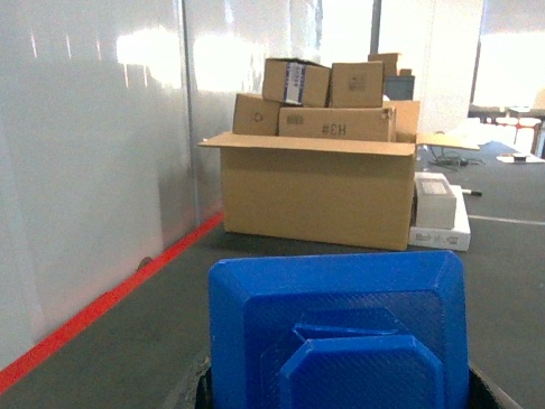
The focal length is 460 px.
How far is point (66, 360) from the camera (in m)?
0.656
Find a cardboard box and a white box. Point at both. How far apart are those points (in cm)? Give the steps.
Cardboard box: pixel (294, 81), depth ≈ 107.8 cm
White box: pixel (435, 198), depth ≈ 108.5 cm
Offset across the image ≈ 43.9 cm
Depth offset = 108.5 - 107.8 = 0.7 cm
Straight-line distance = √(offset across the image² + depth offset²) = √(43.9² + 0.7²) = 43.9 cm
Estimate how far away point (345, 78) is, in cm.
105.6
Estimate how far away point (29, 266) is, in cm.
68.0
